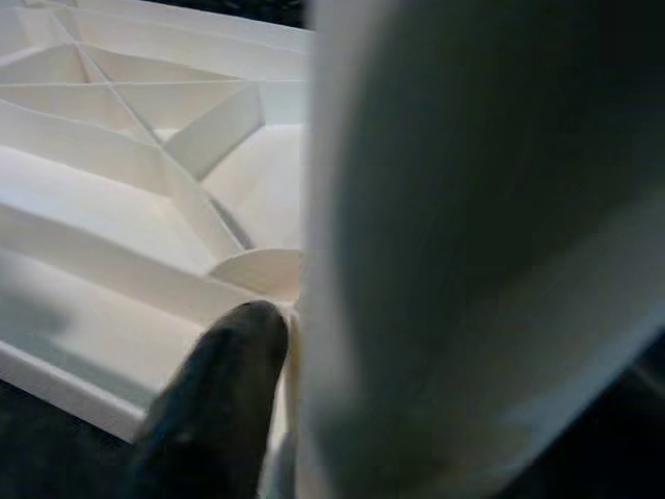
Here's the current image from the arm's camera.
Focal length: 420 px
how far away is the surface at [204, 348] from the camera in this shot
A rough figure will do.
About 72 millimeters.
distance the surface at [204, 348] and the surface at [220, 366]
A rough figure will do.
About 6 millimeters.
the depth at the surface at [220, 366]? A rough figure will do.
About 68 millimeters.
